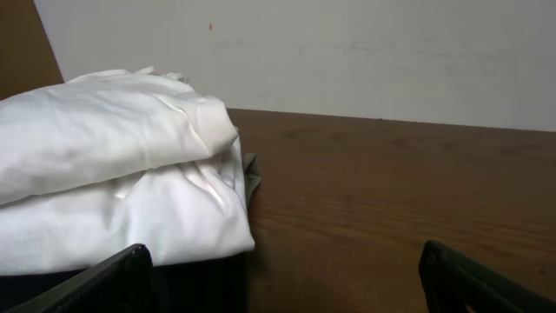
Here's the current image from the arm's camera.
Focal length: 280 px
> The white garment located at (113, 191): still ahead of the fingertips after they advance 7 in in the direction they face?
no
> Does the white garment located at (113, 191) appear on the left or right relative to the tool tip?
left
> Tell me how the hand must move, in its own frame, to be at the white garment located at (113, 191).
left 4.3 in, down 1.2 in, forward 3.4 in
